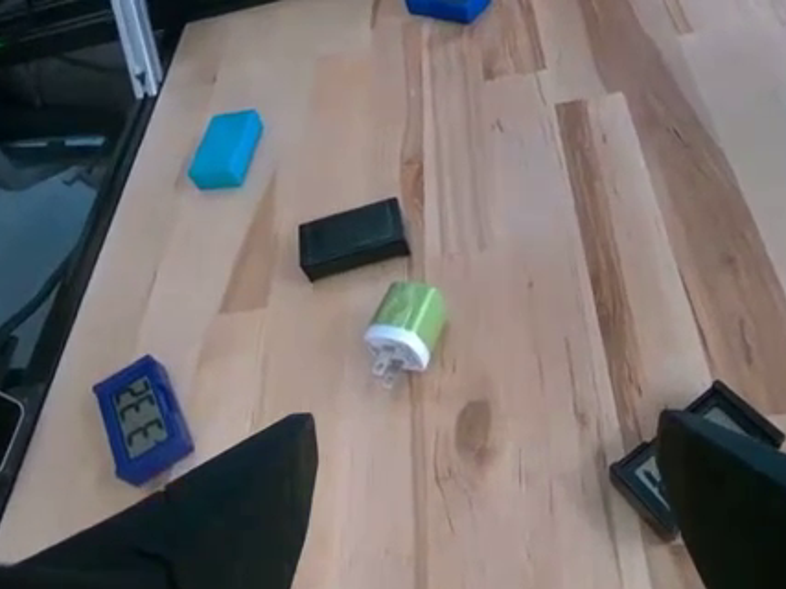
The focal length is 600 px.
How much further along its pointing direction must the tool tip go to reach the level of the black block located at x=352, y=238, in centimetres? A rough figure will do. about 24 cm
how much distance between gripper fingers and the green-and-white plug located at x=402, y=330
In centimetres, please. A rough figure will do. about 18 cm
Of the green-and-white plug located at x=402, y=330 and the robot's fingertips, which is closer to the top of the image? the green-and-white plug located at x=402, y=330
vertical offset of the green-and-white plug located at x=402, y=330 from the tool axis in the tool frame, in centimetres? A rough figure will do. down: 4 cm
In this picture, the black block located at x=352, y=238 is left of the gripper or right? left
